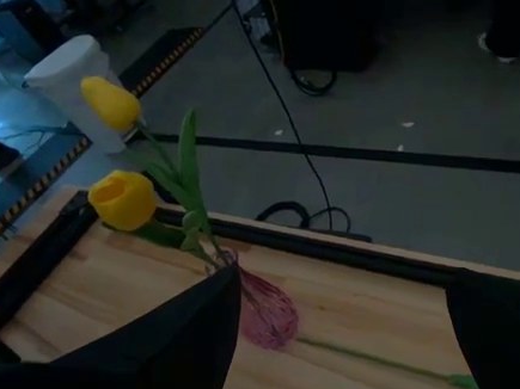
For alignment with the pinkish vase @ (265, 314), the direction of travel is left.
Along the tool axis, the pinkish vase @ (265, 314) sits beyond the tool tip by 27.3 cm.
